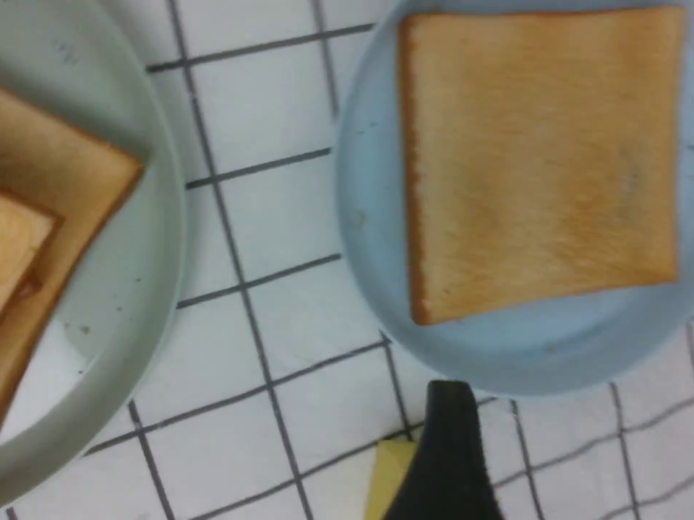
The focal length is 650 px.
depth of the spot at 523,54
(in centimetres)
It's roughly 24.1 cm from the lens.
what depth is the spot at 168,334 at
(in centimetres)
It's roughly 24.1 cm from the lens.
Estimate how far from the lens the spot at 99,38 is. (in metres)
Roughly 0.207 m.
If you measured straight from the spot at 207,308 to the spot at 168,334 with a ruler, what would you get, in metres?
Around 0.016 m, point to point.
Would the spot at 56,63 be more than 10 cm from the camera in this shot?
yep
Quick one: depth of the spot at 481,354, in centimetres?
I'd say 26.9 cm.
